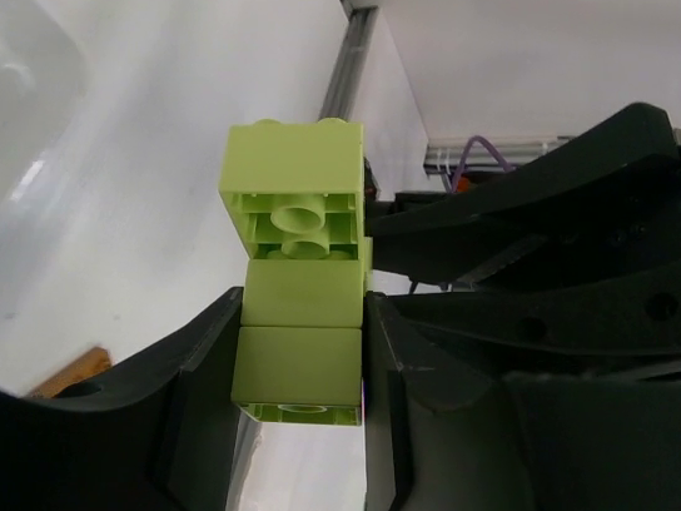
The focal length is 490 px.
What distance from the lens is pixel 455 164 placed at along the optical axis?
0.80 metres

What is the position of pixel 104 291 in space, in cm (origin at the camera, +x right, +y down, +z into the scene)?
(-13.4, 2.0, 27.3)

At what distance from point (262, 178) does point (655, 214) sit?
0.12 m

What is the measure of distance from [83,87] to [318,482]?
44.6 cm

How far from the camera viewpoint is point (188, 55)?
32.2 cm

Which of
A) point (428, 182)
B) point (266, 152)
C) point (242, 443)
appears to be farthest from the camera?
point (428, 182)

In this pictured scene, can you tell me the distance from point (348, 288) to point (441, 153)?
72.6 cm

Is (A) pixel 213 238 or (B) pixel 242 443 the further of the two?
(B) pixel 242 443

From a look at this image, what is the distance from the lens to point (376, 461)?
10.0 centimetres

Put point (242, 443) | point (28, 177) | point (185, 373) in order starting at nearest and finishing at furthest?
point (185, 373)
point (28, 177)
point (242, 443)

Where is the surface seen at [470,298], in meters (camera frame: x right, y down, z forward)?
(0.040, 0.013, 0.155)

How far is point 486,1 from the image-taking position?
56.6 centimetres

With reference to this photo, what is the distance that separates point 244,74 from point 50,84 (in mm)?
175

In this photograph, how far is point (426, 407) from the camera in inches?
2.47

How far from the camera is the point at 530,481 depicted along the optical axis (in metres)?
0.04

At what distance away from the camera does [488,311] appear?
151 millimetres

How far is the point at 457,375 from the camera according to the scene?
8.4 centimetres

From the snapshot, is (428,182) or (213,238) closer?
(213,238)

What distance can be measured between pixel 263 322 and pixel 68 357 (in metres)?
0.18

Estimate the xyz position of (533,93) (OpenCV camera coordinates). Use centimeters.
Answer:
(26.6, -22.4, 68.3)

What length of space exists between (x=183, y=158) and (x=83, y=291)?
0.11m

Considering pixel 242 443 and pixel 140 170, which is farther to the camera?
pixel 242 443

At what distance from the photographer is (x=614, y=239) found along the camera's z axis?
157mm
